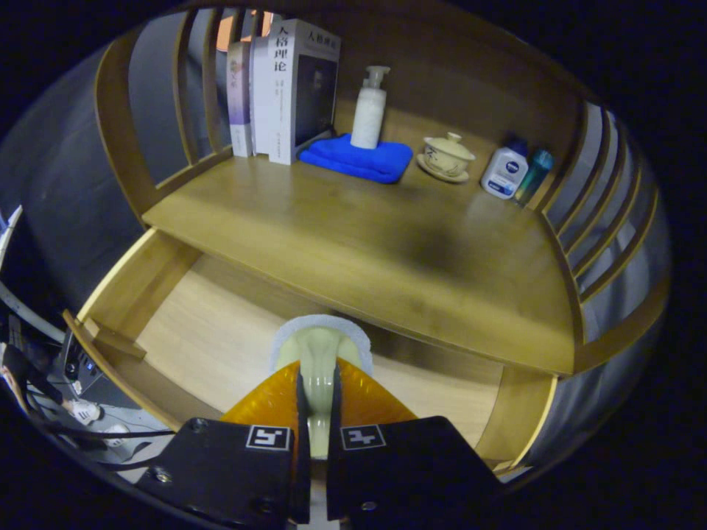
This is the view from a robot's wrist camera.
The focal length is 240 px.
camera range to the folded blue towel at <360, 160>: 0.277 meters
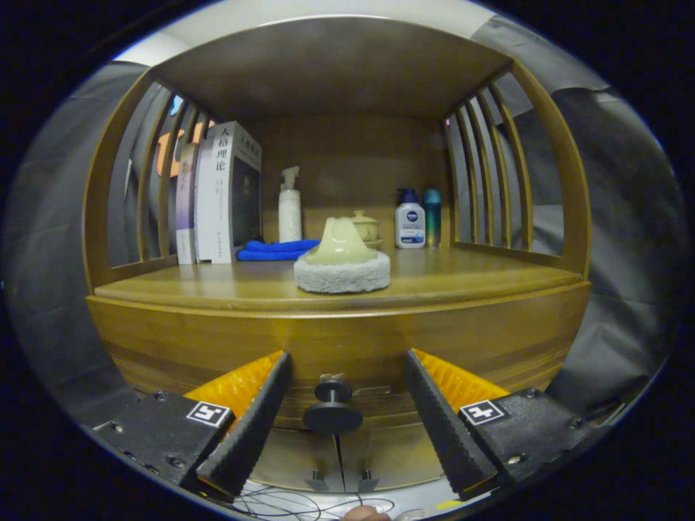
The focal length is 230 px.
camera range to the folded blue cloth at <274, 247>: 0.333 meters
